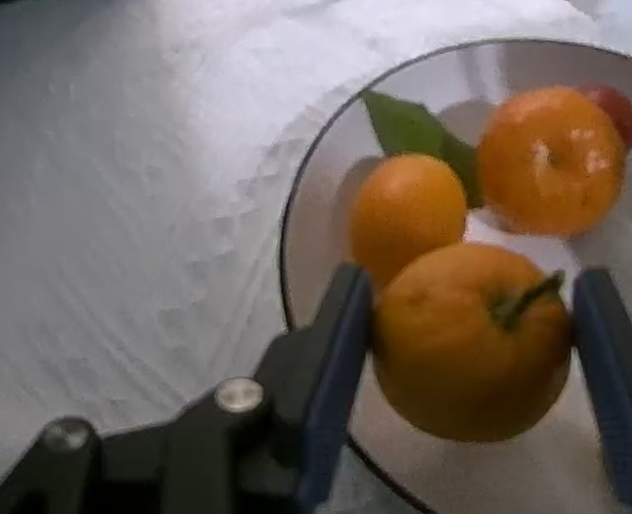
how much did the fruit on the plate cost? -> can't tell from the photo
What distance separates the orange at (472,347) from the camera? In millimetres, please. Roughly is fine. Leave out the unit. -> 107
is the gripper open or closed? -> it's open, with a round fruit between its fingers.
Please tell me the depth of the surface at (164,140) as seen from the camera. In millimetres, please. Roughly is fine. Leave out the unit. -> 210
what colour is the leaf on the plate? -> dark green
